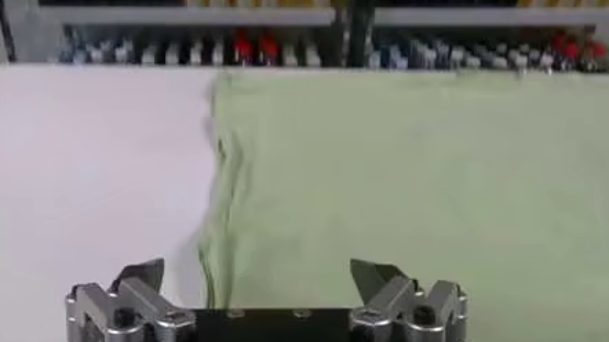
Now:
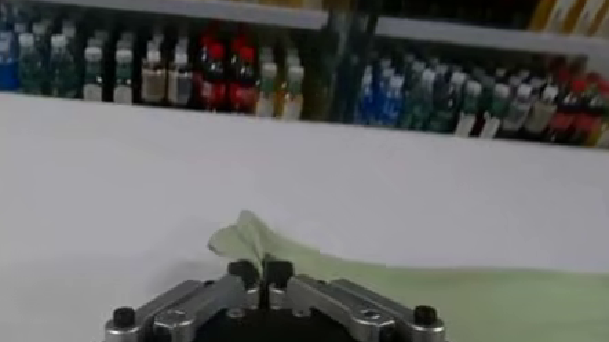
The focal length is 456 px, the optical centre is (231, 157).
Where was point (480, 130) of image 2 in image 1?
hidden
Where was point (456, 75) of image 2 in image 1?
[455, 53]
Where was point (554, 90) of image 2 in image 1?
[550, 58]
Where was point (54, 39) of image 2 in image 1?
[117, 52]
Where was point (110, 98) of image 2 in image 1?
hidden
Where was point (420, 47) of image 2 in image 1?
[425, 33]
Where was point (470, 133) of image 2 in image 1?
hidden
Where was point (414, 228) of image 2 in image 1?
[341, 113]
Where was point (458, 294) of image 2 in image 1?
[356, 136]
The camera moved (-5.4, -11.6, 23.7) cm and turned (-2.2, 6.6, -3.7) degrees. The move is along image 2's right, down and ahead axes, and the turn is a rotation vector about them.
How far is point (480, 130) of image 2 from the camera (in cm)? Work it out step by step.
In image 1: hidden, so can't triangulate
Depth by eye ≈ 125.9 cm
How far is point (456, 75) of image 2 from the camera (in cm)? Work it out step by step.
In image 1: (455, 53)
Lens distortion: small
Corrected for the turn = (455, 53) rotated by (2.2, -6.6, 3.7) degrees = (401, 52)
Disparity in x = 401 - 456 = -55 px
Pixels from centre = 401 - 231 = 170 px
Depth = (focal length · move right - pixels from centre · move ahead) / disparity = (456 · (-5.4) - 170 · 23.7) / (-55) = (-2462.4 - 4029) / (-55) = -6491.4 / (-55) = 118.0 cm
